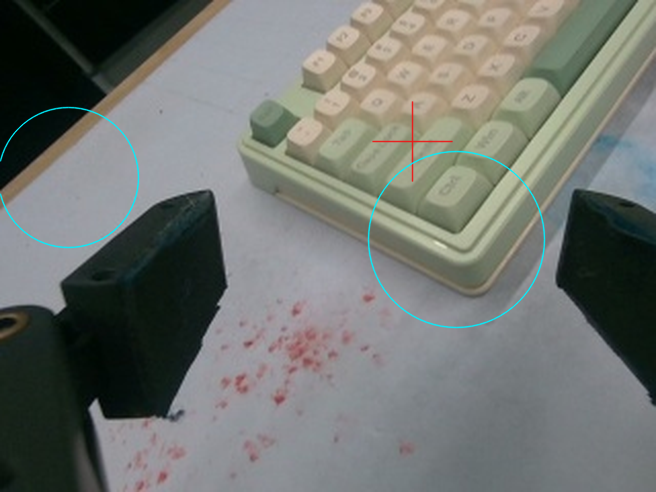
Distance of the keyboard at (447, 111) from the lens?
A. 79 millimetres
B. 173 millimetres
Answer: B
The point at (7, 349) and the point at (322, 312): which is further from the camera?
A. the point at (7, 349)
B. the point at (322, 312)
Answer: B
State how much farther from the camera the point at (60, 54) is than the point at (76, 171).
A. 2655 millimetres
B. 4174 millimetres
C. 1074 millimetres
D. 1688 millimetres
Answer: C
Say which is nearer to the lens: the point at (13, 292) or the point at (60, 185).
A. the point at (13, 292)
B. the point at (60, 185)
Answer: A
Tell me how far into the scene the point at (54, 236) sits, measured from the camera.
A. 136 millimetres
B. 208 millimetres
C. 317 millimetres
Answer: C
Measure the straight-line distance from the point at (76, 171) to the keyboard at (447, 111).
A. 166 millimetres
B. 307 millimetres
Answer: B
